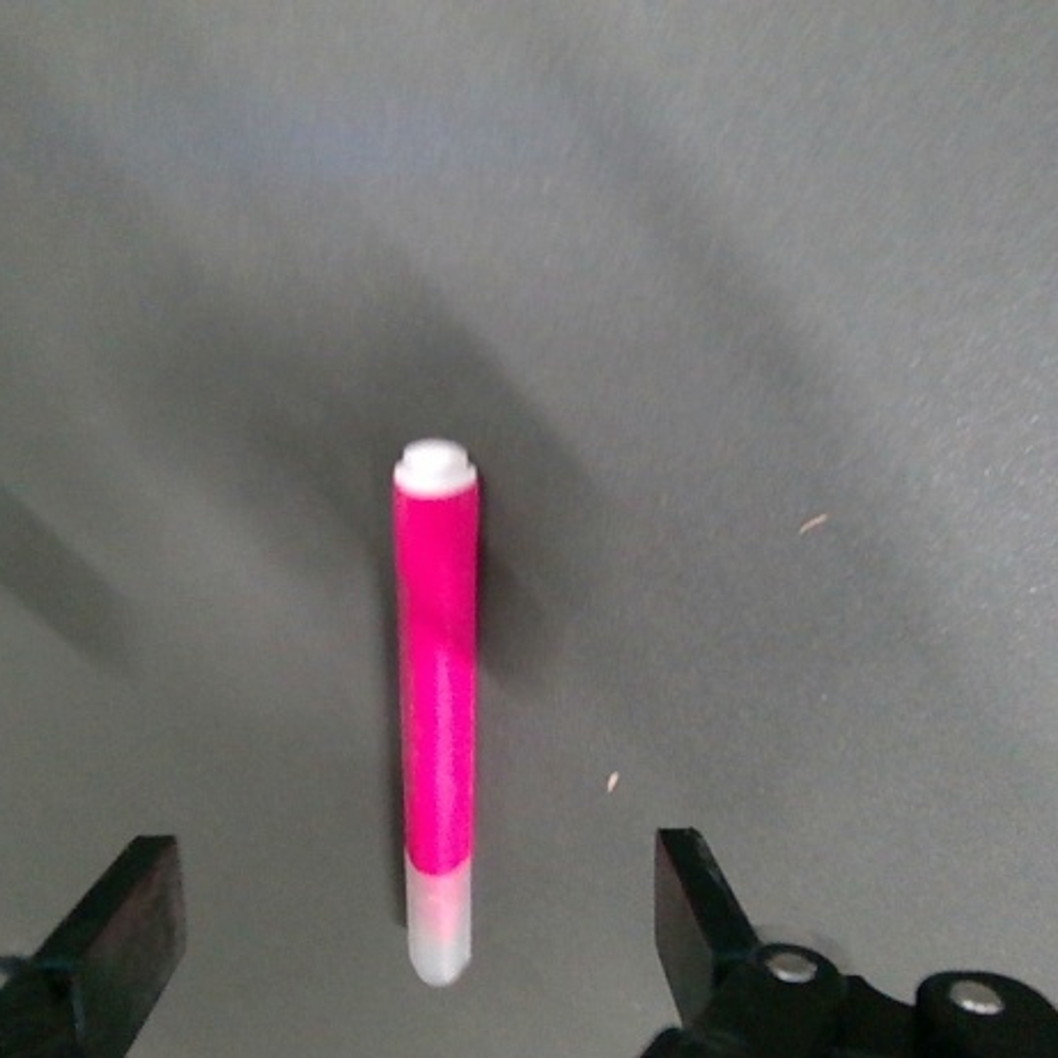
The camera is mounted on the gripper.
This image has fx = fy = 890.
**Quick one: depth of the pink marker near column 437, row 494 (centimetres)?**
approximately 16.1 centimetres

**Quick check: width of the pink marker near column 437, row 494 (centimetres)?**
approximately 1.5 centimetres

